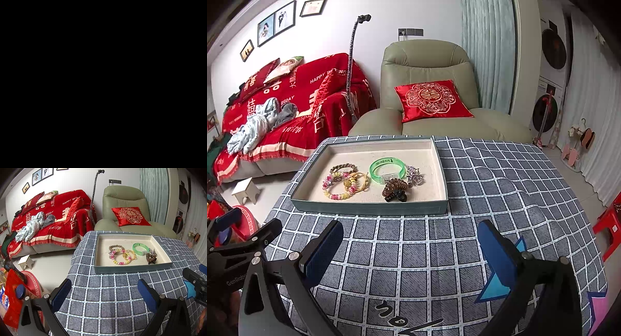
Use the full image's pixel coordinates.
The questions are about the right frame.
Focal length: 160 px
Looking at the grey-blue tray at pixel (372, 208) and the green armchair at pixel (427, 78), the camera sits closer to the grey-blue tray.
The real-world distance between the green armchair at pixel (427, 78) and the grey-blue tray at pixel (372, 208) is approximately 113.2 cm.
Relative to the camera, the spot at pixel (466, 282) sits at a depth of 16.8 cm.
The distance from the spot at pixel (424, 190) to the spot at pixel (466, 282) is 18.3 cm.
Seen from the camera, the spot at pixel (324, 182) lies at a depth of 30.2 cm.
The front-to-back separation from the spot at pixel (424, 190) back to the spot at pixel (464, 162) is 6.8 cm.
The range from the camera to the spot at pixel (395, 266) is 19.2 cm.
